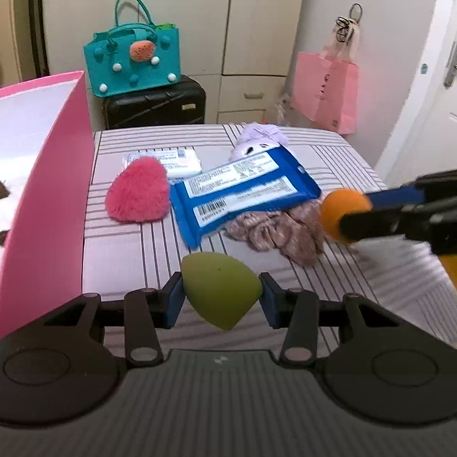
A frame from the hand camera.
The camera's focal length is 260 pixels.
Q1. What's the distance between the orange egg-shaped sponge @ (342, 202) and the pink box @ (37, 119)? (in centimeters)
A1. Estimated: 33.0 centimetres.

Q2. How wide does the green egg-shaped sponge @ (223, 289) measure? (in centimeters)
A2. Looks like 4.5 centimetres.

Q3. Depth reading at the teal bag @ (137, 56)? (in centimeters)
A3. The camera is 63.1 centimetres from the teal bag @ (137, 56).

